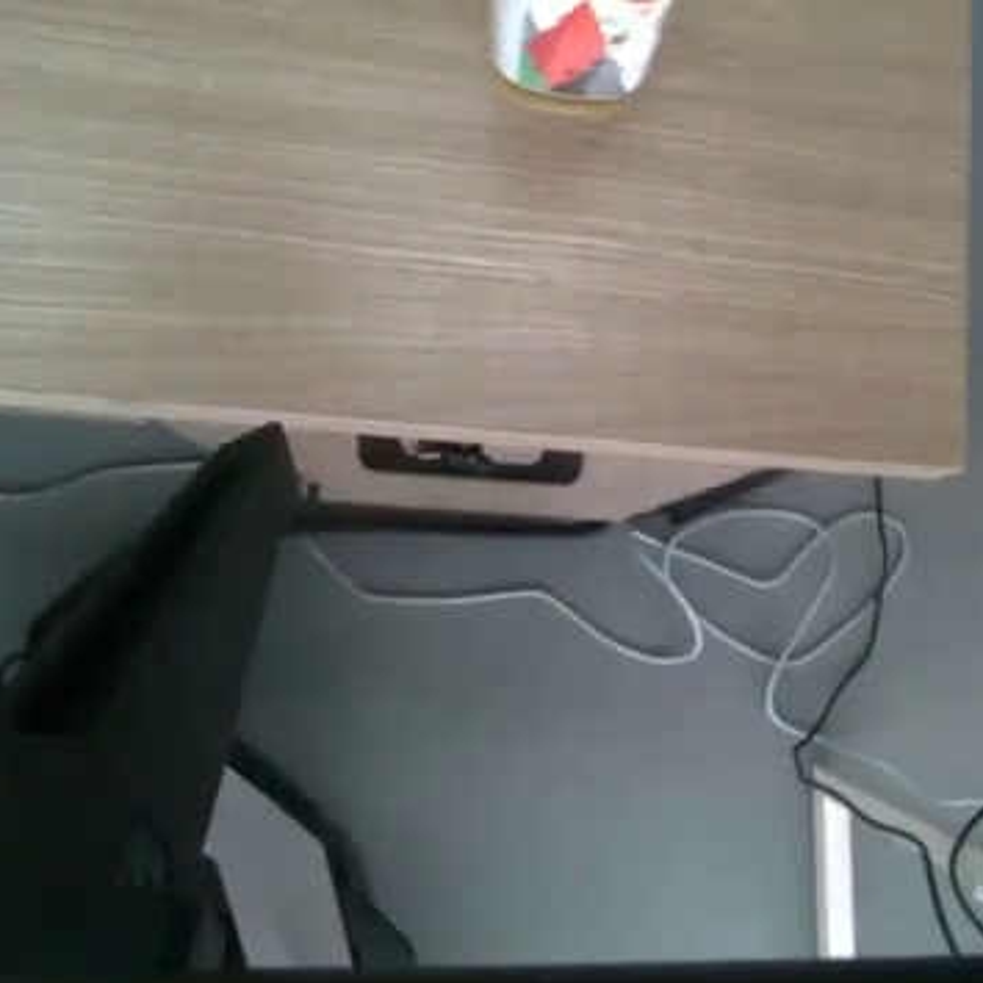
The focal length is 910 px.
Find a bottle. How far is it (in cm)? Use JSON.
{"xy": [577, 45], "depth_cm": 30.2}
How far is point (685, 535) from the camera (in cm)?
111.3
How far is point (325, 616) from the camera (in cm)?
103.3
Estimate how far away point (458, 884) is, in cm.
101.1
